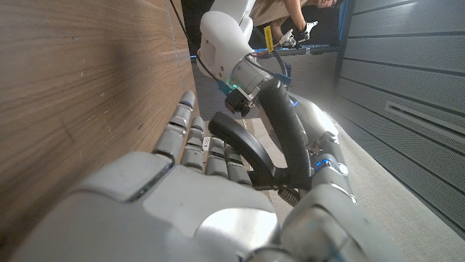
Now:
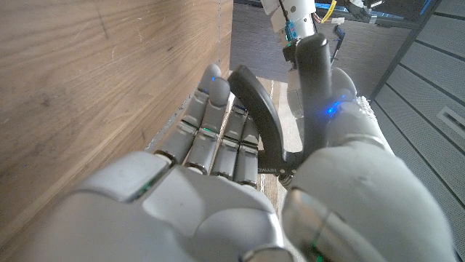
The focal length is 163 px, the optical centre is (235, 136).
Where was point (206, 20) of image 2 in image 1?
[170, 89]
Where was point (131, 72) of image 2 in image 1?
[102, 164]
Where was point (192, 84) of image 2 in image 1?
hidden
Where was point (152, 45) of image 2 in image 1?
[122, 130]
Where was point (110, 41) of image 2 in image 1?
[76, 144]
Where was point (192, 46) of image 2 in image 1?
[161, 115]
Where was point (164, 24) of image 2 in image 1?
[131, 107]
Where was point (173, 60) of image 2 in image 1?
[145, 135]
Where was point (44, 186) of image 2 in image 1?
out of view
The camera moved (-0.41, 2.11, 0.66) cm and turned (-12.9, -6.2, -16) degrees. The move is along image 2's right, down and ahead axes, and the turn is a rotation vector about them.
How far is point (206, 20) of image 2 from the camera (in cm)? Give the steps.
In image 1: (170, 89)
Lens distortion: small, but non-square pixels can throw off triangulation
Depth ≈ 47.5 cm
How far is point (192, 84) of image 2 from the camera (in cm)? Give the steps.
In image 1: hidden, so can't triangulate
Depth ≈ 45.9 cm
